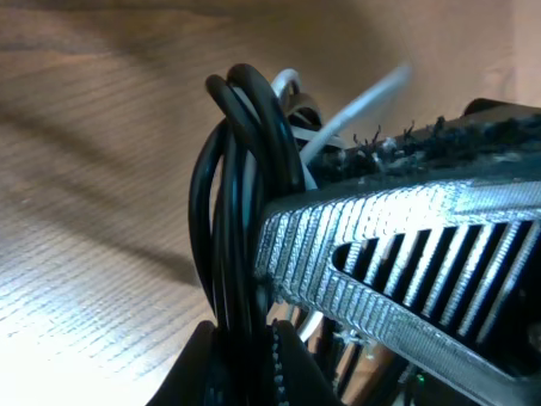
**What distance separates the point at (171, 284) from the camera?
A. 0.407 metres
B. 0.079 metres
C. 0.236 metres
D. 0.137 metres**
C

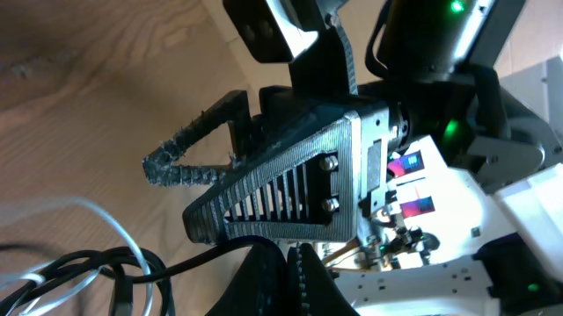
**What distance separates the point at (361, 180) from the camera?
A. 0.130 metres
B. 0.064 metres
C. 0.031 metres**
A

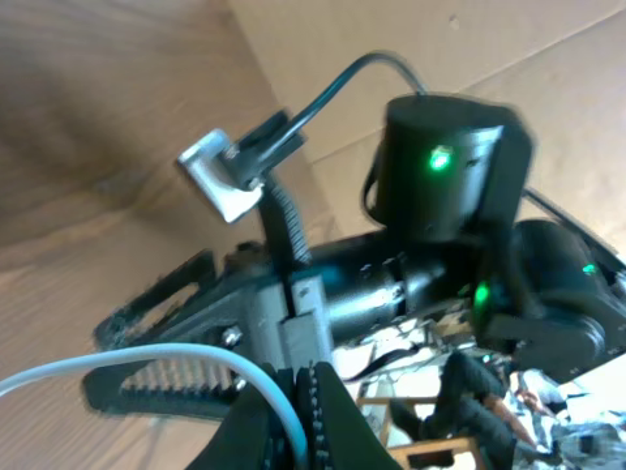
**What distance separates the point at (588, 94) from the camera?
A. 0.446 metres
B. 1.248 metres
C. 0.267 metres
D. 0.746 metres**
D

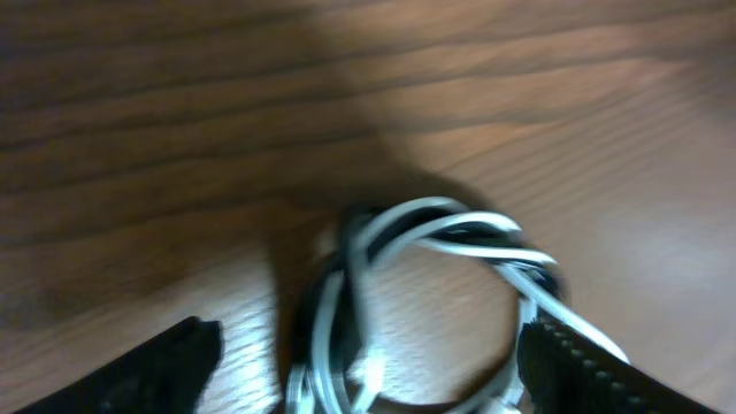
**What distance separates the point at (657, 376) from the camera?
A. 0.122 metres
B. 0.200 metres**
B

